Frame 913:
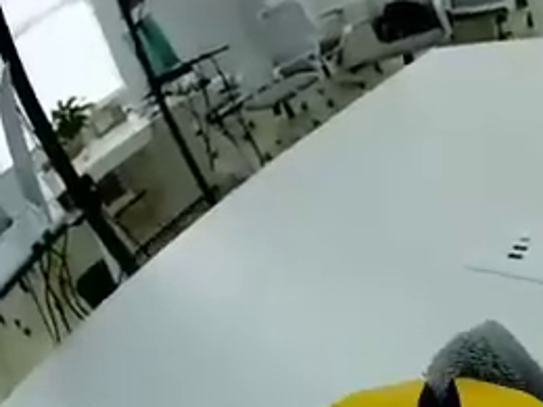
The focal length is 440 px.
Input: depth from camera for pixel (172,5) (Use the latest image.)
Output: Around 442.2 cm.
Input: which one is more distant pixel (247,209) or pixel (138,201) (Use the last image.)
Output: Pixel (138,201).
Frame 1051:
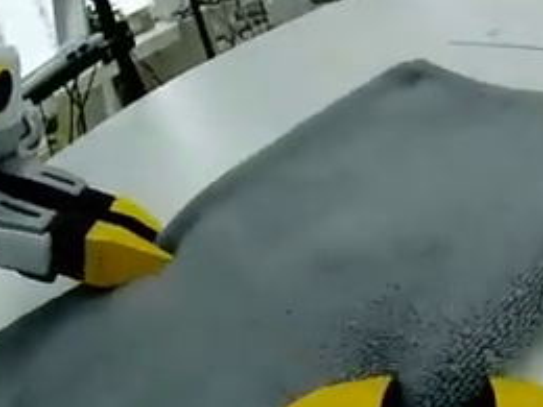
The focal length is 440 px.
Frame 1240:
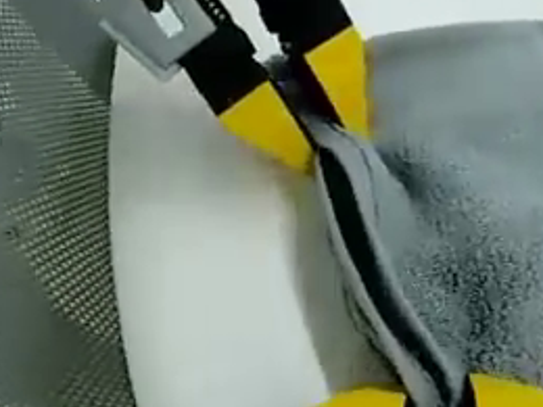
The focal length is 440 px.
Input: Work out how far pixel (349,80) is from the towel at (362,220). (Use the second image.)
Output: Around 22.8 cm.
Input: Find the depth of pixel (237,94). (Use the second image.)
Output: Around 46.3 cm.
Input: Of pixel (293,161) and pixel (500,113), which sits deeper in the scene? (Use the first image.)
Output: Pixel (293,161).
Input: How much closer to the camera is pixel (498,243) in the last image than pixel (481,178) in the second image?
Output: 2.5 cm.
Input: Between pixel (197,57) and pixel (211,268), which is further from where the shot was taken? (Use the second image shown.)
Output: Pixel (197,57).
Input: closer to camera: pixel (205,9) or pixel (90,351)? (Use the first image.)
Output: Pixel (90,351).
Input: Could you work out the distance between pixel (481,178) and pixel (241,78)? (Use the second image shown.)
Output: Around 40.9 cm.
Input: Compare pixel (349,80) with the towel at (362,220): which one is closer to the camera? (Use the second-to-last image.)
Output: The towel at (362,220).
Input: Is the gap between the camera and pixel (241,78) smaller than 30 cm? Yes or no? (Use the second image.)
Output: No.
